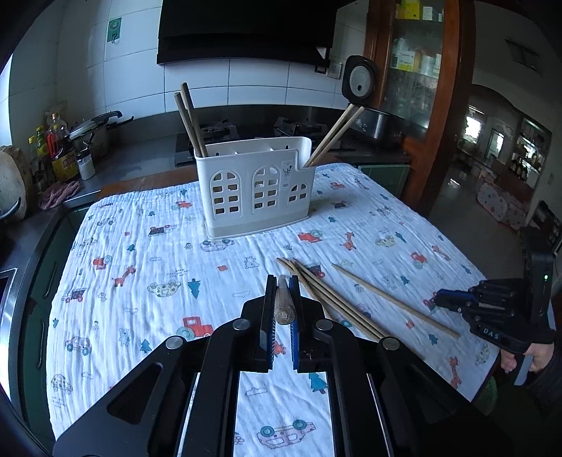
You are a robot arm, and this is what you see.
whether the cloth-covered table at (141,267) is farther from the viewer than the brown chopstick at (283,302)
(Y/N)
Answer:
Y
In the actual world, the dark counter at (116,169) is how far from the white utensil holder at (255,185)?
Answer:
~65.1 cm
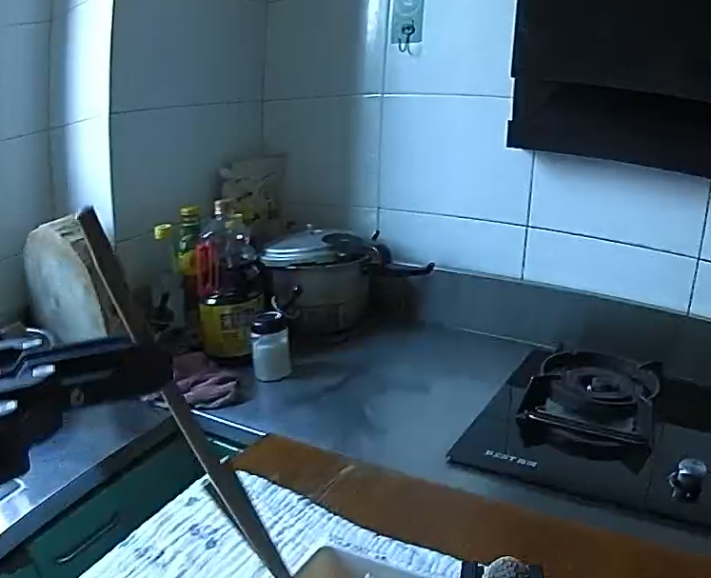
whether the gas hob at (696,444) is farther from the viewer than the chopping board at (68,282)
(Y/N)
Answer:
N
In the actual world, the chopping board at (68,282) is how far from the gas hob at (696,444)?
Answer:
~106.0 cm
